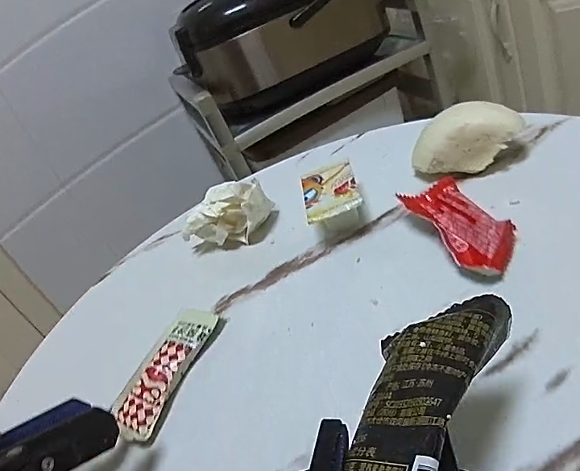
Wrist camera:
nearer the camera, point (290, 154) or the glossy black wrapper at (429, 406) = The glossy black wrapper at (429, 406)
point (491, 134) distance from viewpoint = 9.9in
Euclidean the glossy black wrapper at (429, 406)–point (70, 167) = 40.3in
real distance point (399, 13) to point (536, 233) = 29.6in
line length point (491, 134) to point (290, 154) = 24.4in
nearest to cam (point (70, 167)|point (399, 13)) = Point (399, 13)
